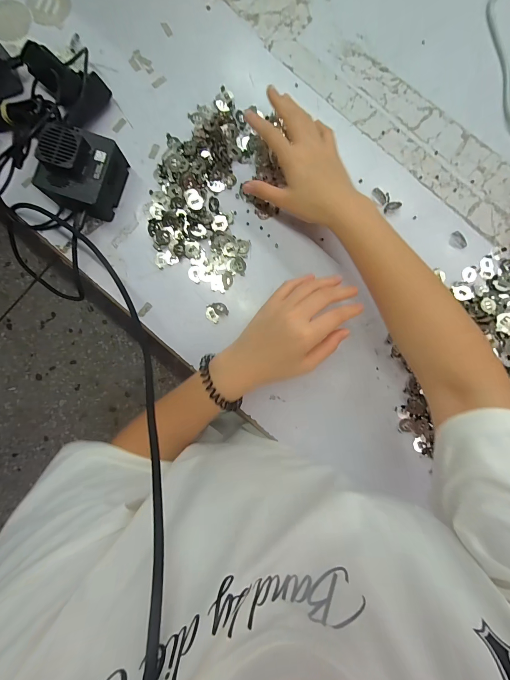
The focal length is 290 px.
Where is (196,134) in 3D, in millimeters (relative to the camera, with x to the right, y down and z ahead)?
(-73, -256, 359)

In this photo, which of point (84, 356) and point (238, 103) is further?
point (84, 356)

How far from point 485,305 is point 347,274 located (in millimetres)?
171

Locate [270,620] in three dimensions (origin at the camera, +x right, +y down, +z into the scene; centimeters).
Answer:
(0.8, 14.7, 15.1)

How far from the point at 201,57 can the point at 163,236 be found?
239 mm

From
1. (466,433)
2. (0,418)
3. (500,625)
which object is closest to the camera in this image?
(500,625)

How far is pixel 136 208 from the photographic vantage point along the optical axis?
356 millimetres

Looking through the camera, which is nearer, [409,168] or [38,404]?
[409,168]

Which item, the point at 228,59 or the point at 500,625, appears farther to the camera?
the point at 228,59

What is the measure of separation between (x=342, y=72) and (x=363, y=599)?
0.54m

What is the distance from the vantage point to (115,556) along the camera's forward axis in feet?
0.55

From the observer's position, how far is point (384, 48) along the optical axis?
1.674 feet

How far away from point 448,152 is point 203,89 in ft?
1.06

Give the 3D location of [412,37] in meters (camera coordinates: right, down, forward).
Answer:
(0.259, -0.498, 0.474)

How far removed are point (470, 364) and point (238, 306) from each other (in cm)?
23.8

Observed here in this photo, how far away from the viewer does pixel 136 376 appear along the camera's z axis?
1152 mm

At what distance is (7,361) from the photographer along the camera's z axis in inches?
45.16

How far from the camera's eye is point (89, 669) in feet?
0.41

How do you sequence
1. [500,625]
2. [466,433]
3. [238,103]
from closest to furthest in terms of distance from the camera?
[500,625]
[466,433]
[238,103]

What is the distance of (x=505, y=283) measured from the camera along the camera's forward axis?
0.36 metres

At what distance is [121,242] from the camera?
354 millimetres

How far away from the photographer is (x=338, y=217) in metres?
0.30

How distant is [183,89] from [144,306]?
27.9 cm
